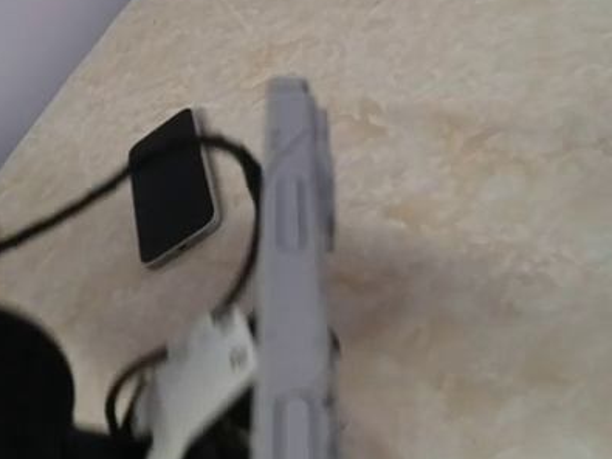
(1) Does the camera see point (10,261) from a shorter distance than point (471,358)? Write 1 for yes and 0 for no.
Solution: 0
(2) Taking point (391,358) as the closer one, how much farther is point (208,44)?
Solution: 30.5 centimeters
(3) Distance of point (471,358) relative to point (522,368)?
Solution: 2.8 centimeters
